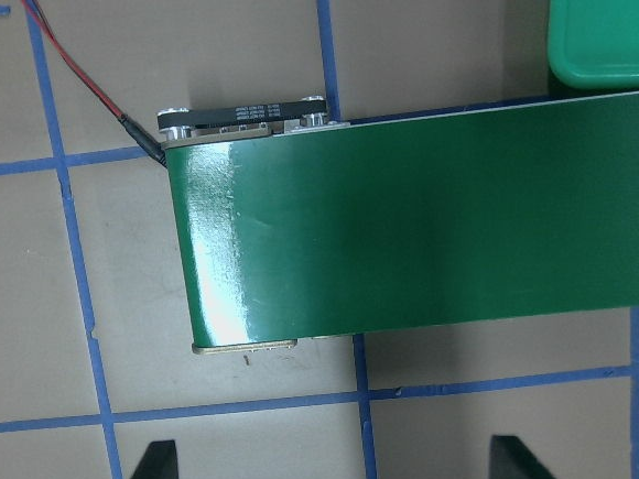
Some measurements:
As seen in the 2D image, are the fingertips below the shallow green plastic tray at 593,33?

Yes.

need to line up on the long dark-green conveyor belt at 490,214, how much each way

Move the gripper 12.8 centimeters right and 7.1 centimeters up.

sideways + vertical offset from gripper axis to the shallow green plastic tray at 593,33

In the gripper's own frame, pointing the fingers straight at the shallow green plastic tray at 593,33 calls for a shift of 22.6 centimeters right and 21.3 centimeters up.

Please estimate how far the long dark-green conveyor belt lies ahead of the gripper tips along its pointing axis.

Roughly 21.2 centimeters.

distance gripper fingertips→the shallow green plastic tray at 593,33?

Approximately 41.1 centimeters.

